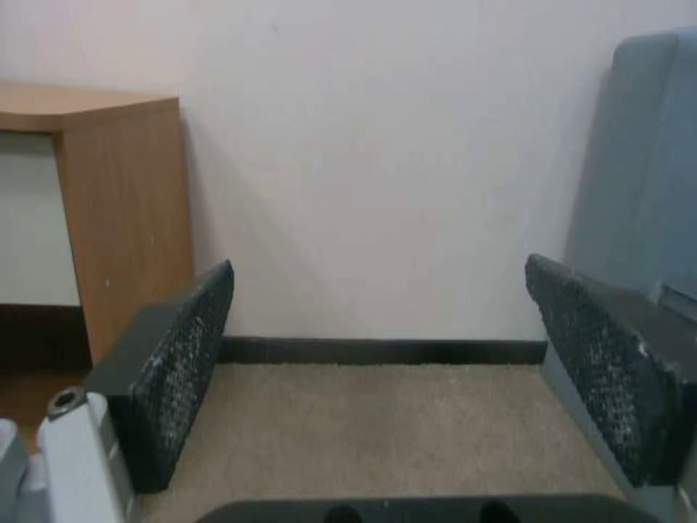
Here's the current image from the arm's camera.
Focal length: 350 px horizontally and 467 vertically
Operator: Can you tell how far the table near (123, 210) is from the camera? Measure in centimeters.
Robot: About 48.4 cm.
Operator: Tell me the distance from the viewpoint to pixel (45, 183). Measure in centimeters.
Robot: About 37.7 cm.
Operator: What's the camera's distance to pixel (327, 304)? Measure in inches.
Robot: About 32.2 in.
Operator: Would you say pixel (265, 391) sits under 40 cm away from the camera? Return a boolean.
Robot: False
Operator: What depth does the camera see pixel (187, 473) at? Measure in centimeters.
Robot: About 60.5 cm.
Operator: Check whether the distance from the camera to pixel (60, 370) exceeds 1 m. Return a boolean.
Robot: False
